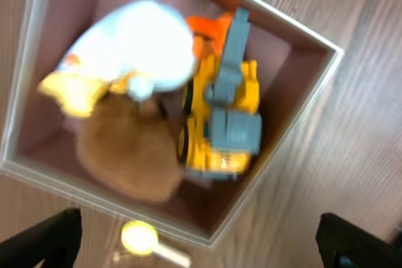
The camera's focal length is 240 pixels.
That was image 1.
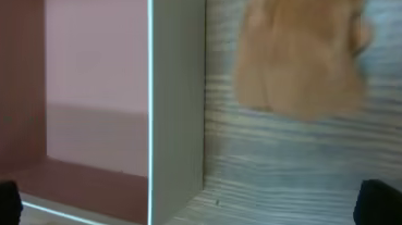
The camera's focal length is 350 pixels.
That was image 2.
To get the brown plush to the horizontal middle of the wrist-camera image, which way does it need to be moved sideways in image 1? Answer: Right.
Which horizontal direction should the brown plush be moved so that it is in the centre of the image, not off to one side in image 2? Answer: Left.
